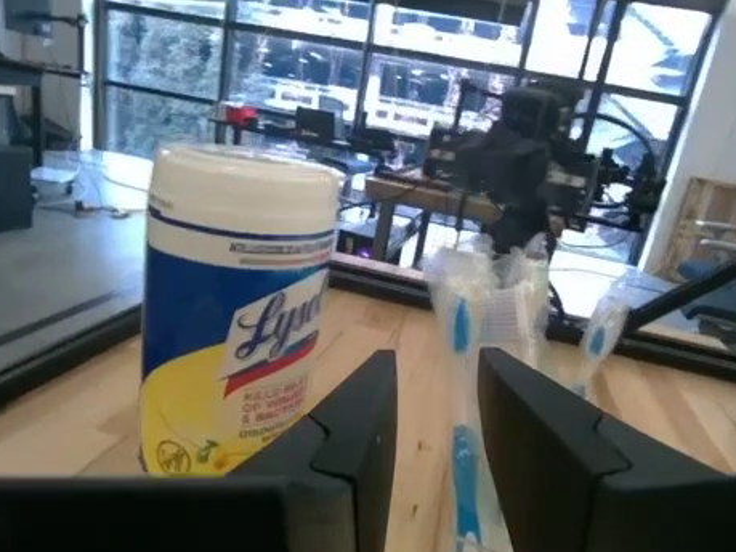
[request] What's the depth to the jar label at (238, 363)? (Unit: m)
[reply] It's 0.289 metres away.
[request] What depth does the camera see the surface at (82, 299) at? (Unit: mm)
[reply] 2550 millimetres or so.
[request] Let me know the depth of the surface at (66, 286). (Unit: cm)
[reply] Estimated at 266.9 centimetres.
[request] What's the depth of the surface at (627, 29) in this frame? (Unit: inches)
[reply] It's roughly 146.9 inches from the lens.
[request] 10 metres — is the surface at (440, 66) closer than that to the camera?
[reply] yes
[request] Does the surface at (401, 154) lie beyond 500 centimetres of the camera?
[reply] no
